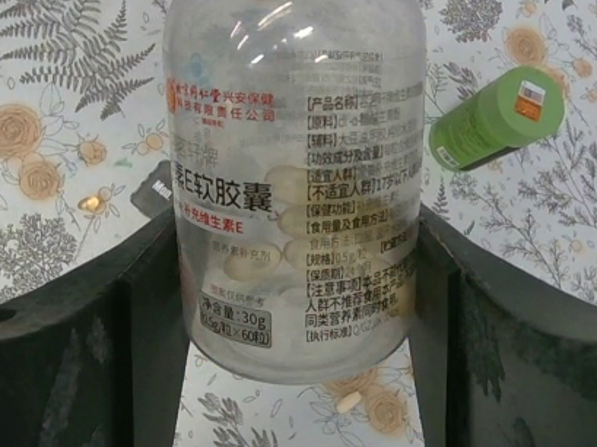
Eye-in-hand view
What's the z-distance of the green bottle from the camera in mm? 367 mm
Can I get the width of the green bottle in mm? 45 mm
